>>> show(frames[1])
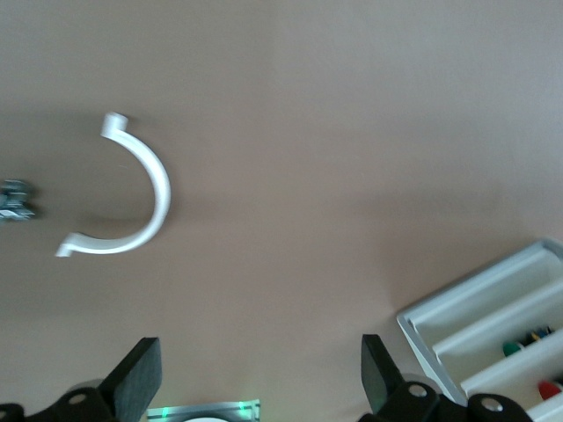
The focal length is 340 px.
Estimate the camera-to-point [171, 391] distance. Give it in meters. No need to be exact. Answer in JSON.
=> {"result_m": 0.57}
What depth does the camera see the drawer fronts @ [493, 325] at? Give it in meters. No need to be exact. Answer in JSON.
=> {"result_m": 0.48}
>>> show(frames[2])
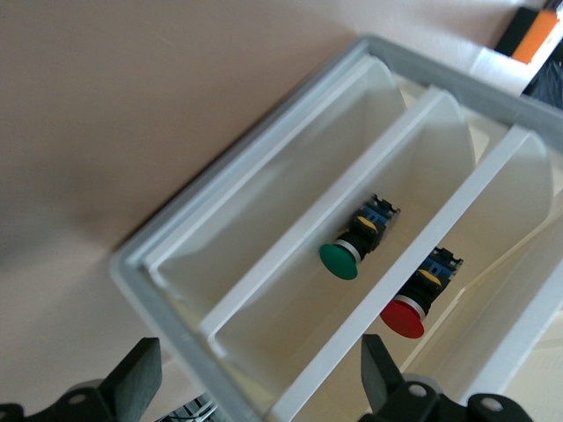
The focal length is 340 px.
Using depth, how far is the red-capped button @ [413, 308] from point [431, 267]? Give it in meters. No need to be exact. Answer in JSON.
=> {"result_m": 0.04}
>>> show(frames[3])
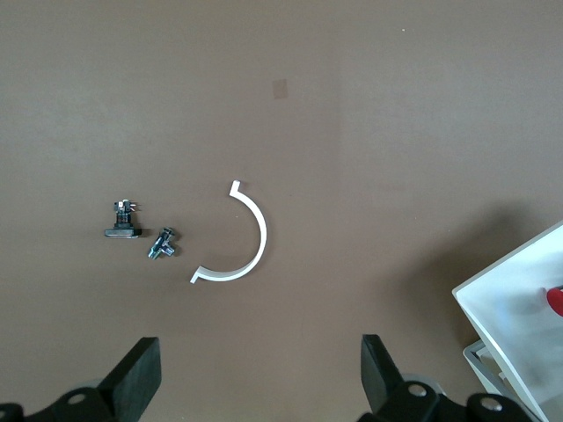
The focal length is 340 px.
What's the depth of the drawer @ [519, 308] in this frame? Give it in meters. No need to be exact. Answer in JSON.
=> {"result_m": 0.45}
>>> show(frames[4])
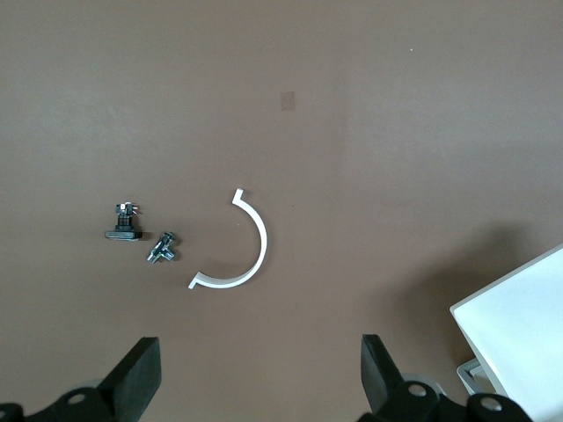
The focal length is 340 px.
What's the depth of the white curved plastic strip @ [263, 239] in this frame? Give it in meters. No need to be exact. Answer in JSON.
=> {"result_m": 0.59}
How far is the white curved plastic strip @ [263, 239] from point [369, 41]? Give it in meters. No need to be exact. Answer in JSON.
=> {"result_m": 0.37}
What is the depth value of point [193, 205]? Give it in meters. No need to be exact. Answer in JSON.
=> {"result_m": 0.59}
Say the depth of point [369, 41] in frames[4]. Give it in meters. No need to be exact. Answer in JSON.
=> {"result_m": 0.55}
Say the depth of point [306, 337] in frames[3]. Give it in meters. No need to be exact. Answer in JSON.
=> {"result_m": 0.62}
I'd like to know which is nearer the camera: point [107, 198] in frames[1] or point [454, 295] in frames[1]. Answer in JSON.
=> {"result": "point [107, 198] in frames[1]"}
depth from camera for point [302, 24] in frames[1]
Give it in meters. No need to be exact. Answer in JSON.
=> {"result_m": 0.38}
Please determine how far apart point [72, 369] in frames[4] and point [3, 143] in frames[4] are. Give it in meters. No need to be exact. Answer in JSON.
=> {"result_m": 0.43}
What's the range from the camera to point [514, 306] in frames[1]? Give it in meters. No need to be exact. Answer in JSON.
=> {"result_m": 0.48}
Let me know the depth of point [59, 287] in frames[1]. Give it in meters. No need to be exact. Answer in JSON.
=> {"result_m": 0.47}
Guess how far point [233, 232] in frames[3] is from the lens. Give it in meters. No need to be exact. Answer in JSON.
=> {"result_m": 0.60}
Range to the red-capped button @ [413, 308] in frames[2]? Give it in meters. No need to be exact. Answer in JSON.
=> {"result_m": 0.26}
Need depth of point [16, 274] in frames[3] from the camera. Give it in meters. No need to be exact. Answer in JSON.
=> {"result_m": 0.62}
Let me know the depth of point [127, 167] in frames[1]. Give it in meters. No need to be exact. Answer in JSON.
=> {"result_m": 0.42}
